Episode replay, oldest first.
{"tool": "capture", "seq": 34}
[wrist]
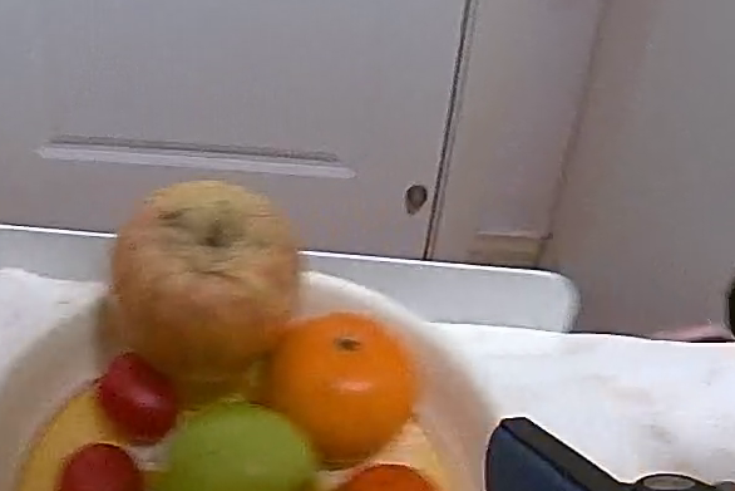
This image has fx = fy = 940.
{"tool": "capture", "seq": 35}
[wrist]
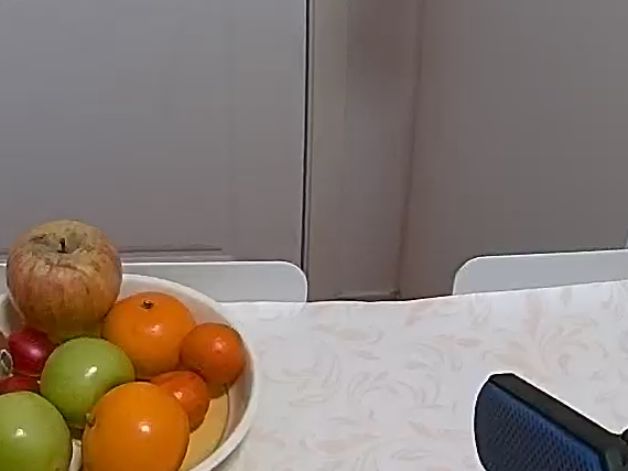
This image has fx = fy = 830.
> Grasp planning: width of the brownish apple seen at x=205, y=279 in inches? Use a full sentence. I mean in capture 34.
The width of the brownish apple seen at x=205, y=279 is 2.5 inches.
